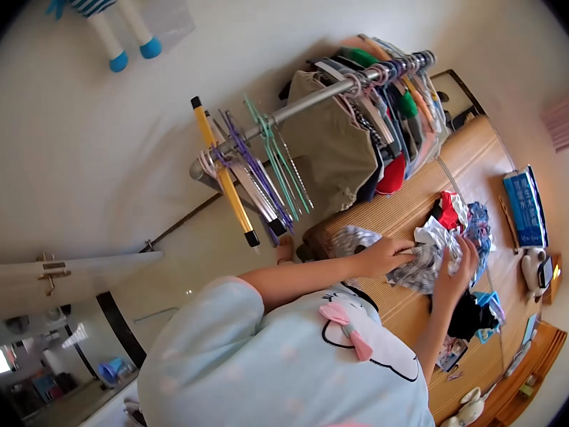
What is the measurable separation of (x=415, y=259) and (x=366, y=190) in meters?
0.36

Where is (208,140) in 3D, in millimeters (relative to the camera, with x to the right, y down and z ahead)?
(-180, -171, 473)

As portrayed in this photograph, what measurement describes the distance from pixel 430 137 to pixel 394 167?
0.503 feet

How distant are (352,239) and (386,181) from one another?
21.8 cm

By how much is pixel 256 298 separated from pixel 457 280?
1.098ft

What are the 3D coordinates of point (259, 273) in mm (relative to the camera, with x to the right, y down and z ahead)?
(-43, 103, 366)

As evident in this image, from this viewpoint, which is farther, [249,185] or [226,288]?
[249,185]

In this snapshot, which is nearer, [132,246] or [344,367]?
[344,367]

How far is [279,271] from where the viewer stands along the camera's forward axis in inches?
14.34

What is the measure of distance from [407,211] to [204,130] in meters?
0.83

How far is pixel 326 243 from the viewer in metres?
0.86

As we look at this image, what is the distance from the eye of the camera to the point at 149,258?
46.19 inches

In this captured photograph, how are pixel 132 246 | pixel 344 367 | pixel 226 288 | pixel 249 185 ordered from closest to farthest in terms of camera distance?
pixel 344 367 → pixel 226 288 → pixel 249 185 → pixel 132 246

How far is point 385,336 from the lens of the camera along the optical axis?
0.23m

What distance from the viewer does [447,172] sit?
0.82 metres

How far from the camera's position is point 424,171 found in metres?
0.88

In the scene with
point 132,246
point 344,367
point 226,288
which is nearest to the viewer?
point 344,367

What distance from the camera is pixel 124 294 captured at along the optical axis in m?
1.36

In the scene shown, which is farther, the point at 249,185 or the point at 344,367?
the point at 249,185

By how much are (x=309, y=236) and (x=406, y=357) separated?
0.74 m

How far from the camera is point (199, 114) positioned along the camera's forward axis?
1.483ft

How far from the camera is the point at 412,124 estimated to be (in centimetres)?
51.4

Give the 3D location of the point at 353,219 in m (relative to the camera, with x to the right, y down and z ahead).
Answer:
(0.283, 0.026, 0.871)
